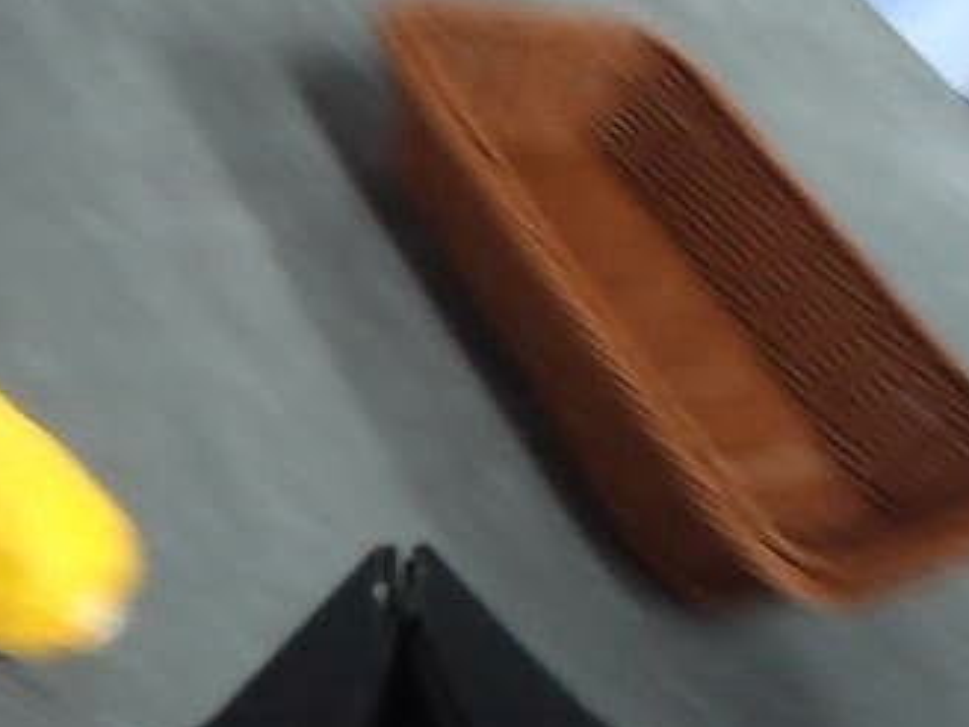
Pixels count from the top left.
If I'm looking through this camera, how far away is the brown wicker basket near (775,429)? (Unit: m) 0.564 meters.
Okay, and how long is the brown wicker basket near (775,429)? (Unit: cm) 28.8 centimeters.
